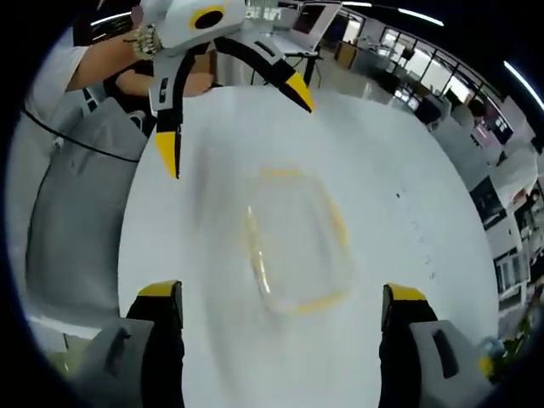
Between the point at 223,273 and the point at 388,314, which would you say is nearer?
the point at 388,314

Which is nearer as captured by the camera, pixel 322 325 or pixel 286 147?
pixel 322 325

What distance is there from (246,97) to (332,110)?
277 mm

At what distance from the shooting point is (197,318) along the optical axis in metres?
0.195

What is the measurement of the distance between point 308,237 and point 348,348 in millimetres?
197

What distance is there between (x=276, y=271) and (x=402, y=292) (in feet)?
0.631

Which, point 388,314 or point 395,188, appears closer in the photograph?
point 388,314

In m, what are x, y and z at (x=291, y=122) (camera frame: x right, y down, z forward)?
(0.029, -0.216, 0.425)

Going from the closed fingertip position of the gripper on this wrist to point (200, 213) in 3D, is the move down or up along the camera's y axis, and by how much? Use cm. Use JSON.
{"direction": "up", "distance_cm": 4.4}

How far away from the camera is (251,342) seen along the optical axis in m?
0.190

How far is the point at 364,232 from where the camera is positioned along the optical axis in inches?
11.71

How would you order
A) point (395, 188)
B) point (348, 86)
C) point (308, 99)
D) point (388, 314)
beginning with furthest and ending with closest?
point (348, 86) → point (395, 188) → point (308, 99) → point (388, 314)

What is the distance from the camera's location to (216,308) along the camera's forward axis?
0.208 m

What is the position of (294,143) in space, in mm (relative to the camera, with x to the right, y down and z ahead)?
(33, -143, 384)

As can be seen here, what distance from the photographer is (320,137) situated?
412 mm

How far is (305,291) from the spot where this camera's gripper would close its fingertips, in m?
0.130

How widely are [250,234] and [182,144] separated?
260 mm

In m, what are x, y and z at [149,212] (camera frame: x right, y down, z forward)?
(-0.230, 0.010, 0.257)

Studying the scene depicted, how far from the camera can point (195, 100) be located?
0.441 meters

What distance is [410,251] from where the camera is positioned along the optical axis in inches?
11.46

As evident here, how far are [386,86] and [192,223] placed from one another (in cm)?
495.9

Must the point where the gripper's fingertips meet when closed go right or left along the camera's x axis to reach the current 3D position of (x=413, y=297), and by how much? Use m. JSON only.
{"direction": "right", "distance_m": 0.058}

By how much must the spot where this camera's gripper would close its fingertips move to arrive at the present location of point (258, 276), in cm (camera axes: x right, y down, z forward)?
(-4.1, 4.3, 11.2)

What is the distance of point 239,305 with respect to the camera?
0.704ft

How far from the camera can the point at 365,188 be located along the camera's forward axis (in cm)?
35.0

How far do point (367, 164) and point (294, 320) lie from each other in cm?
37.1

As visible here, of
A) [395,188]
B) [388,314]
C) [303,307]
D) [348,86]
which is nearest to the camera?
[388,314]
